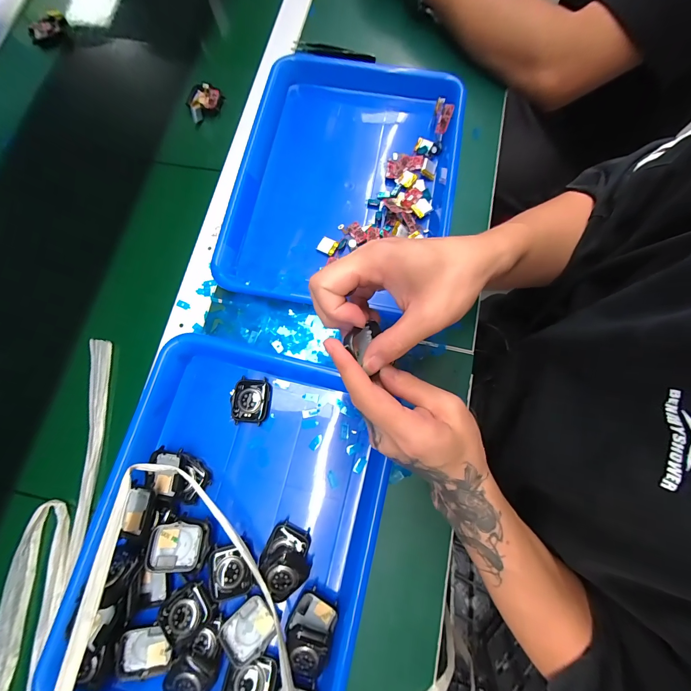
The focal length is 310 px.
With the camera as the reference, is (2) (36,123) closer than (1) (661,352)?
No

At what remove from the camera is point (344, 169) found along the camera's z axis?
0.399 meters

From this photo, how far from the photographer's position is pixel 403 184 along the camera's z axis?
1.263 ft

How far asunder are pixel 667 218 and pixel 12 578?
0.632m

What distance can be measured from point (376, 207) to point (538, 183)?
426mm

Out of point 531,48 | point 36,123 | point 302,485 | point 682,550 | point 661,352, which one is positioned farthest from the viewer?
point 36,123

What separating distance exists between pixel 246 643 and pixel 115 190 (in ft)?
2.252

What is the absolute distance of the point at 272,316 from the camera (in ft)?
1.164

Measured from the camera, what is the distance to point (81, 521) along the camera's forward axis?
12.03 inches

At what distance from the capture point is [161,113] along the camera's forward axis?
55.1 centimetres

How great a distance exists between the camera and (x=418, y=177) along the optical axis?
0.385 meters

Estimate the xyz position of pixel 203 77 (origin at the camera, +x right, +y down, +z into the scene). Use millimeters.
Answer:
(-188, -354, 417)

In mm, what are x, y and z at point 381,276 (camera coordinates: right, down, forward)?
(23, -44, 199)

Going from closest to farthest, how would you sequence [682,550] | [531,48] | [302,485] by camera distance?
[682,550]
[302,485]
[531,48]

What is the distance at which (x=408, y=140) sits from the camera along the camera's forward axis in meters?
0.420

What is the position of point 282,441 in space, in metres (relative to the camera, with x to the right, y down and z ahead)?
(-0.065, 0.098, 0.324)

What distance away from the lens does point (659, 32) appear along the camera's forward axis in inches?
13.09

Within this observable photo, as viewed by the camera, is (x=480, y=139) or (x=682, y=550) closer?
(x=682, y=550)

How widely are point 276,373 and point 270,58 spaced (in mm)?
1540

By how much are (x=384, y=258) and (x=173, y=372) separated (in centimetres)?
25.6

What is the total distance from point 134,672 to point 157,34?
4.711 ft

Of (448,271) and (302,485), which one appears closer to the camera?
(448,271)

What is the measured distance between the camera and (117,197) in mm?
566
